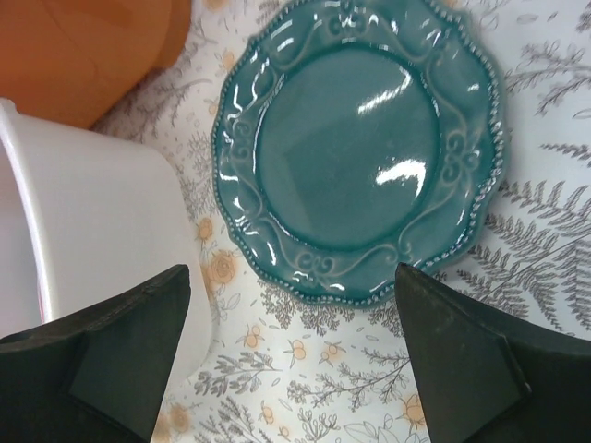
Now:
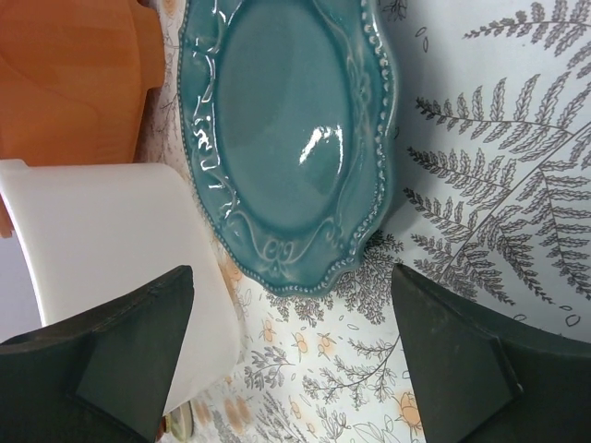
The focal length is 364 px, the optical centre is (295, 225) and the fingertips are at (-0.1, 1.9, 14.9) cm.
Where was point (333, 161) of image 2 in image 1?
[404, 200]
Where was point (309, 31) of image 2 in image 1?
[410, 95]
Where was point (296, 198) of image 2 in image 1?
[347, 221]
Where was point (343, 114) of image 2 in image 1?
[428, 168]
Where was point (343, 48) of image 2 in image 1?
[444, 121]
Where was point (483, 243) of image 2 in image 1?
[519, 284]
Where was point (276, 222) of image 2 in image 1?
[312, 237]
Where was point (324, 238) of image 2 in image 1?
[382, 261]
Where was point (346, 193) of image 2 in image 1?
[417, 229]
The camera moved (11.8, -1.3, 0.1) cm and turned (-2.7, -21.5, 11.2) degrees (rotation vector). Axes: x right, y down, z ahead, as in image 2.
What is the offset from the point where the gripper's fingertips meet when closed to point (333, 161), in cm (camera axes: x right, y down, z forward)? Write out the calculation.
Same point in image 1: (404, 200)
Lens distortion: small
Corrected for the turn = (404, 200) rotated by (2.7, 21.5, -11.2) degrees = (570, 135)
Disparity in x = 570 - 333 = 237 px
Pixels from centre = 570 - 295 = 275 px
Depth = (focal length * move right - pixels from centre * move ahead) / disparity = (364 * 11.8 - 275 * 0.1) / 237 = (4295.2 - 27.5) / 237 = 4267.7 / 237 = 18.0 cm
Right of the camera = (x - centre x) * depth / focal length = (333 - 295) * 18.0 / 364 = 1.9 cm
Down from the camera = (y - centre y) * depth / focal length = (161 - 225) * 18.0 / 364 = -3.2 cm
Offset = (right, down, depth) - fingertips = (1.9, -3.2, 18.0) - (-0.1, 1.9, 14.9) = (2.0, -5.1, 3.1) cm
Between the fingers? no
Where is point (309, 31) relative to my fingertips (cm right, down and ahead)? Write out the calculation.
Same point in image 1: (410, 95)
Lens distortion: small
Corrected for the turn = (410, 95) rotated by (2.7, 21.5, -11.2) degrees = (554, 5)
Disparity in x = 554 - 309 = 245 px
Pixels from centre = 554 - 295 = 259 px
Depth = (focal length * move right - pixels from centre * move ahead) / disparity = (364 * 11.8 - 259 * 0.1) / 245 = (4295.2 - 25.9) / 245 = 4269.3 / 245 = 17.4 cm
Right of the camera = (x - centre x) * depth / focal length = (309 - 295) * 17.4 / 364 = 0.7 cm
Down from the camera = (y - centre y) * depth / focal length = (31 - 225) * 17.4 / 364 = -9.3 cm
Offset = (right, down, depth) - fingertips = (0.7, -9.3, 17.4) - (-0.1, 1.9, 14.9) = (0.8, -11.2, 2.5) cm
Between the fingers? no
